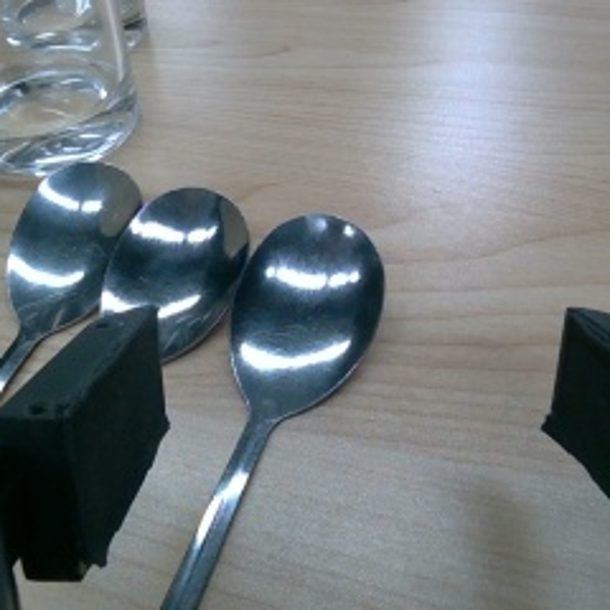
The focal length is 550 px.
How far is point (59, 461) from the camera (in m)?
0.06
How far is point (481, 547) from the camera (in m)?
0.11
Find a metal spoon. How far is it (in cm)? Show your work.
Location: (179, 260)
Edges: (129, 229), (226, 302)
Apparent size = sqrt((226 - 129)^2 + (302 - 229)^2) = 121 px
True size: about 3.2 cm
Distance = focal length * true size / apparent size = 550 * 3.2 / 121 = 14.5 cm
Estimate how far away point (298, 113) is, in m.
0.21
